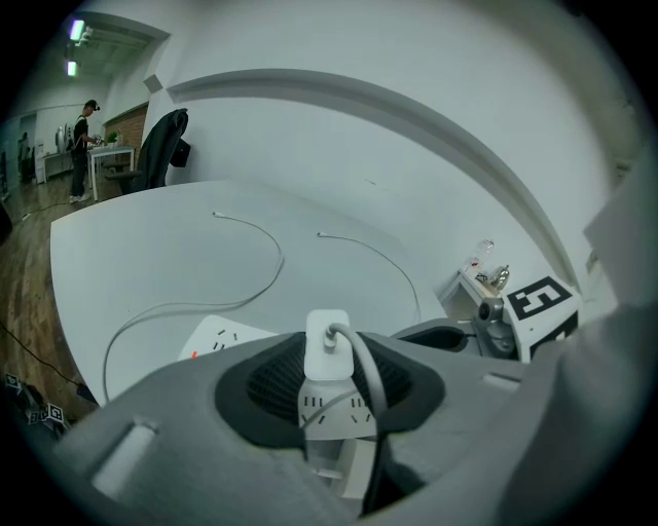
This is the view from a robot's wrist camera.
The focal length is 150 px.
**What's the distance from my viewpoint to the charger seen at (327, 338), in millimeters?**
102

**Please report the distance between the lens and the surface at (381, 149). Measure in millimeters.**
792

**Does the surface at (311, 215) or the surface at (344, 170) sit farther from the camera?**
surface at (344, 170)

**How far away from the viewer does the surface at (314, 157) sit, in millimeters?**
906

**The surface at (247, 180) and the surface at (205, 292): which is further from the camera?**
surface at (247, 180)

